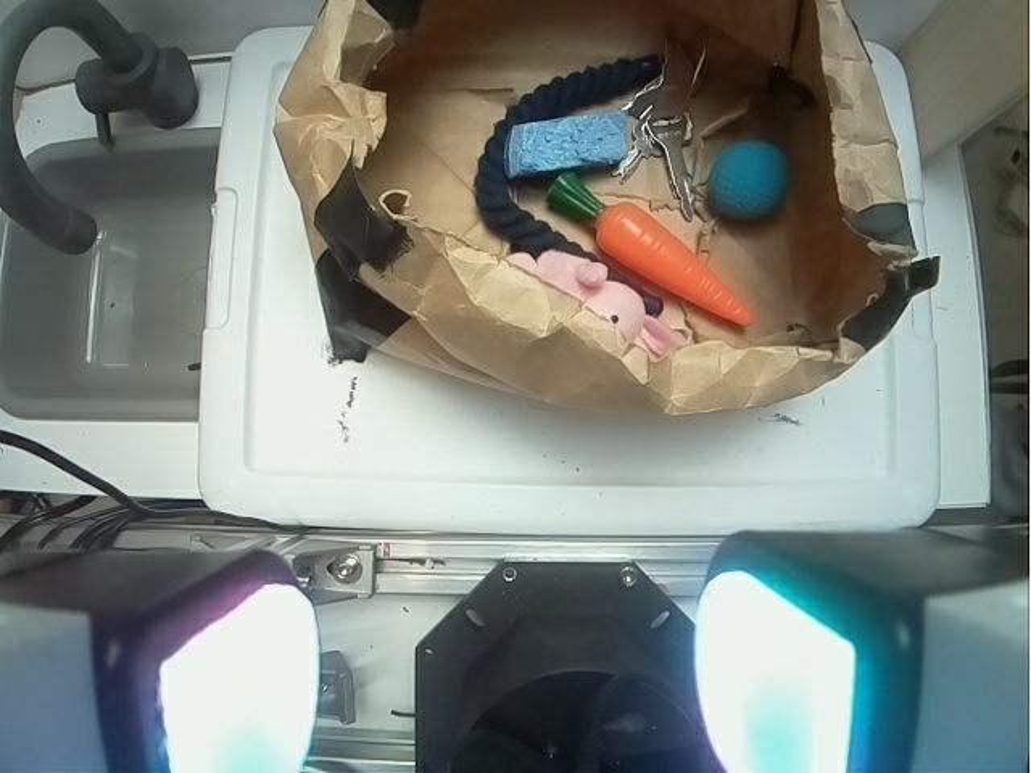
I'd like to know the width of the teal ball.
0.041 metres
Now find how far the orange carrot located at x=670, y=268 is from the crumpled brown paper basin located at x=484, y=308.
0.141 metres
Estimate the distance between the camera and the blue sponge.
0.274 metres
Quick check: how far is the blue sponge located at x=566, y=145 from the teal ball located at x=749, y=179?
0.096 metres
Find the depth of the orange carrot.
0.274 metres
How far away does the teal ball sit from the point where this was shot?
0.265 metres
